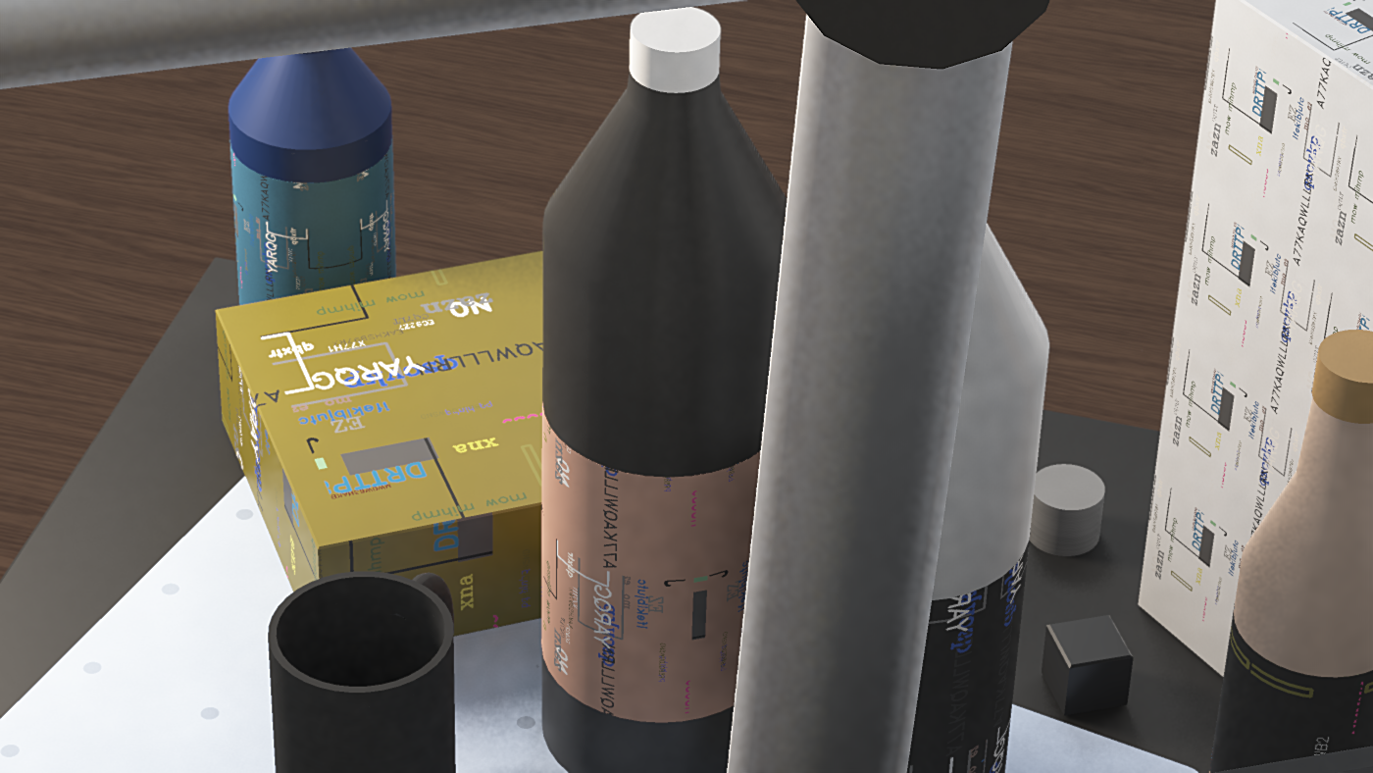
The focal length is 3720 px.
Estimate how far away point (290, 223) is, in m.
1.553
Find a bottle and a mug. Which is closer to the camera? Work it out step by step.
Bottle: at (311, 176), depth ≈ 153.8 cm
Mug: at (364, 651), depth ≈ 135.4 cm
Depths: 135.4 < 153.8
Closer to the camera: mug
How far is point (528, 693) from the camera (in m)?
1.438
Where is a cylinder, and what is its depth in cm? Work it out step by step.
Location: (1066, 510)
Edges: (1062, 555), (1072, 465)
Size in the image = sqrt((1072 - 1062)^2 + (555 - 465)^2) = 91 px
Real size ≈ 3.8 cm
Distance = focal length * real size / size in the image = 3720 * 3.8 / 91 = 155.3 cm
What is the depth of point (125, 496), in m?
1.530
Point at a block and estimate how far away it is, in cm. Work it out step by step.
Location: (1087, 665)
Edges: (1080, 620), (1094, 709)
Size in the image = sqrt((1094 - 1080)^2 + (709 - 620)^2) = 90 px
Real size ≈ 3.5 cm
Distance = focal length * real size / size in the image = 3720 * 3.5 / 90 = 144.7 cm
